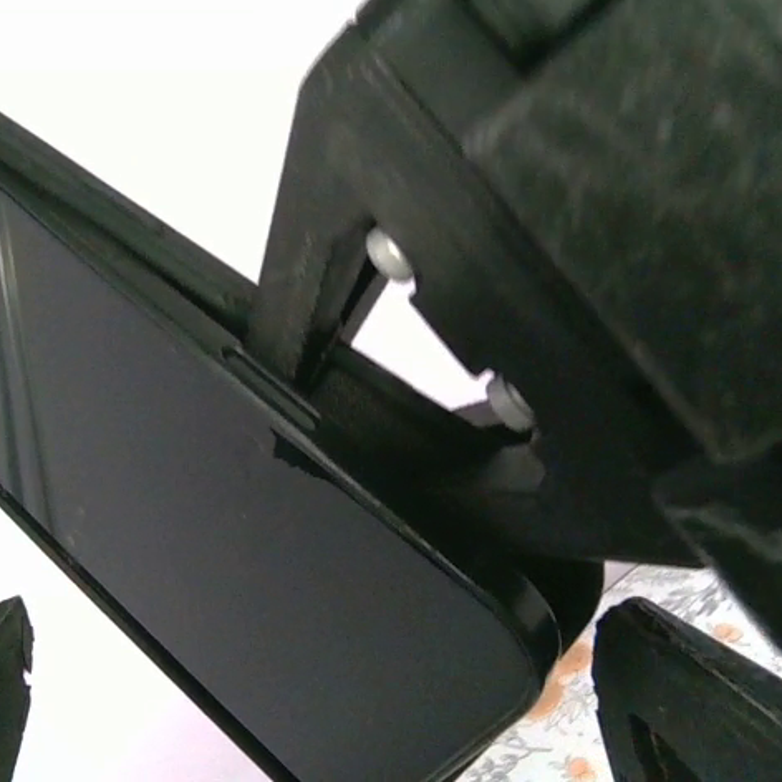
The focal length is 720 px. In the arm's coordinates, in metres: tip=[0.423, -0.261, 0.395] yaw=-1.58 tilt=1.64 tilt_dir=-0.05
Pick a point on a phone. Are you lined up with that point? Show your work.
Phone: at (358, 665)
Where the gripper would land if lowered straight down: (382, 749)
Gap right in the picture ≈ 0.002 m
Gap up in the picture ≈ 0.006 m
Picture right, in the arm's axes = (cos(yaw), sin(yaw)) = (cos(-1.58), sin(-1.58)) = (-0.009, -1.000)
Picture up, in the arm's axes = (-sin(yaw), cos(yaw)) = (1.000, -0.009)
Move = gap right × picture right + gap up × picture up = 0.002 × (-0.009, -1.000) + 0.006 × (1.000, -0.009) = (0.006, -0.002) m
Target = tip + move = (0.423, -0.261) + (0.006, -0.002) = (0.429, -0.263) m
Distance to move = √(0.006² + (-0.002)²) = 0.006 m
Lined up (within 0.02 m)? 0.006 < 0.02, so yes
